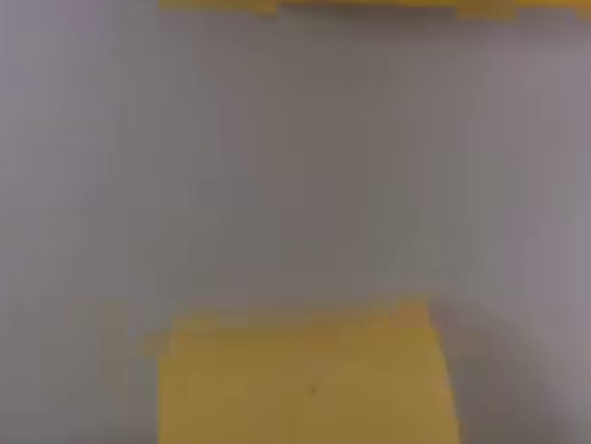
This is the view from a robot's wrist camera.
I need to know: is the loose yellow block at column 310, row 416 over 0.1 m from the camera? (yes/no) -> no
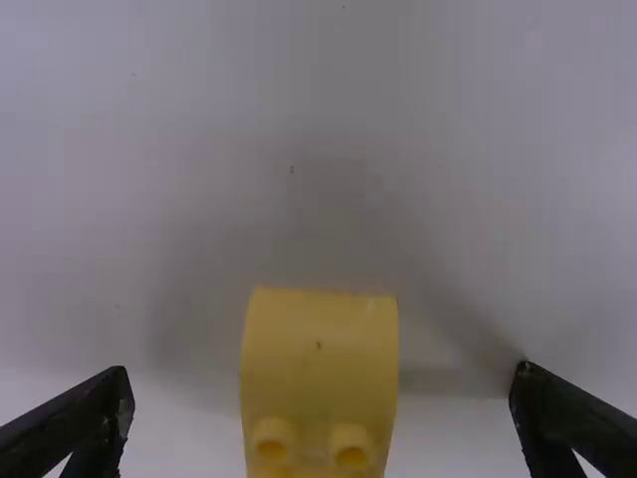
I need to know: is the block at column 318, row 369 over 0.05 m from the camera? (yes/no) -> yes
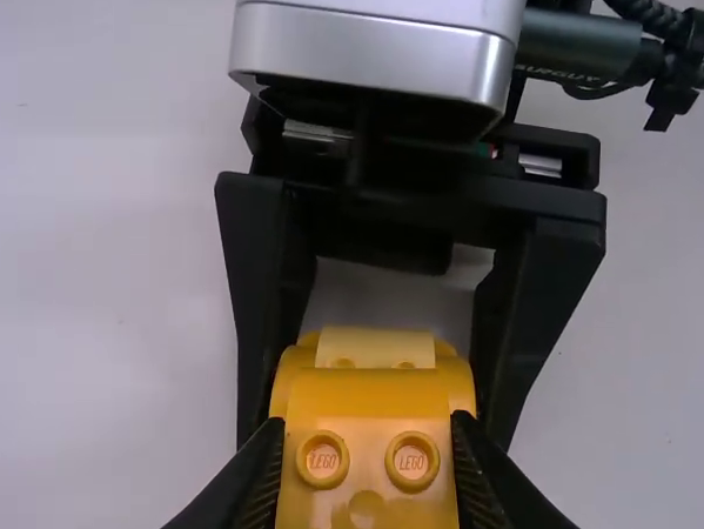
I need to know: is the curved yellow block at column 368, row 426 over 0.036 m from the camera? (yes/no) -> yes
